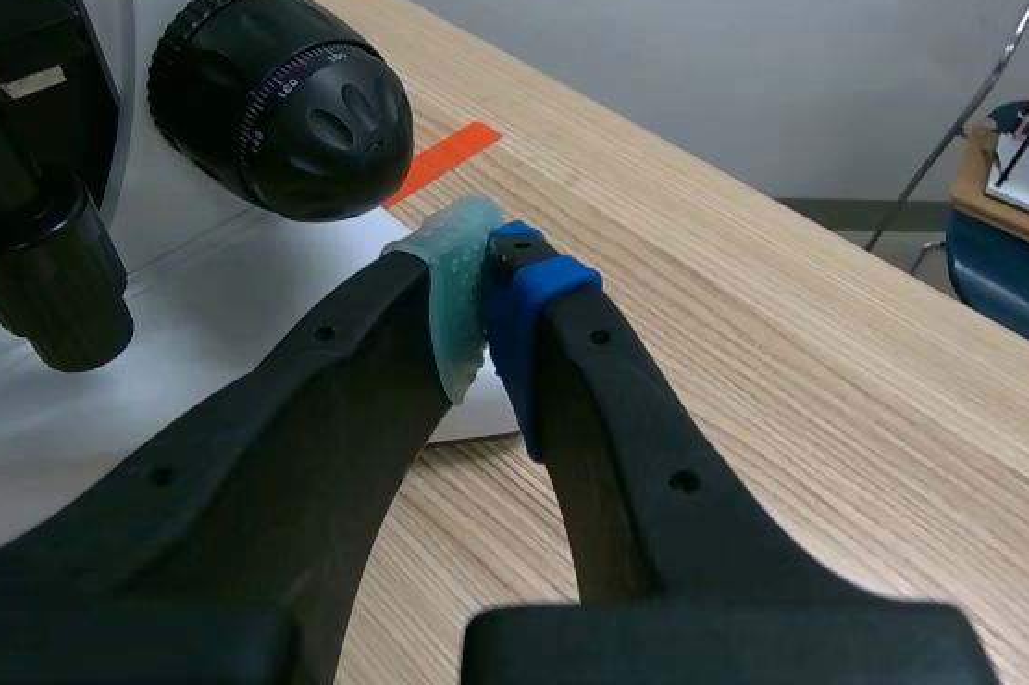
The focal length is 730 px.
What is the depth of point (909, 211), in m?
1.370
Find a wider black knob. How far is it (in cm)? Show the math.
Position in the image: (230, 76)
Opposite edges: (170, 23), (398, 186)
Size in the image = sqrt((398 - 170)^2 + (186 - 23)^2) = 280 px
Physical size ≈ 7.0 cm
Depth = focal length * physical size / size in the image = 730 * 7.0 / 280 = 18.2 cm
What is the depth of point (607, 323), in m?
0.094
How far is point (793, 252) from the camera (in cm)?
36.2
